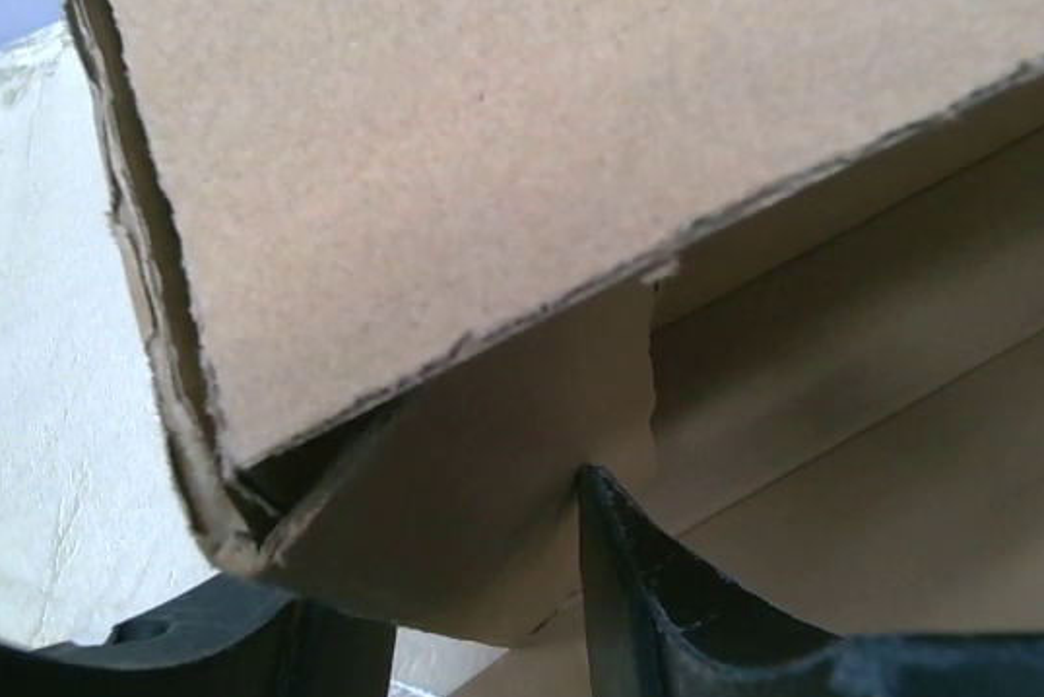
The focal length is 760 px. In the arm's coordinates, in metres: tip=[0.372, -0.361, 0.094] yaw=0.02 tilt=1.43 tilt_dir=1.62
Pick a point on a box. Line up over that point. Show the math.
Box: at (488, 173)
Going straight down, the gripper lands at: (494, 484)
Gap right in the image: about 0.022 m
Gap up in the image: about -0.015 m (measured parallel to the ground, though from here the point appears above the landing spot)
Image right, in the arm's axes = (cos(yaw), sin(yaw)) = (cos(0.02), sin(0.02)) = (1.000, 0.020)
Image up, in the arm's axes = (-sin(yaw), cos(yaw)) = (-0.020, 1.000)
Move = gap right * image right + gap up * image up = 0.022 * (1.000, 0.020) + (-0.015) * (-0.020, 1.000) = (0.022, -0.015) m
New position = tip + move = (0.372, -0.361) + (0.022, -0.015) = (0.394, -0.376) m
Distance to move = sqrt(0.022^2 + (-0.015)^2) = 0.027 m
Lined up already (within 0.02 m)? 0.027 >= 0.02, so no
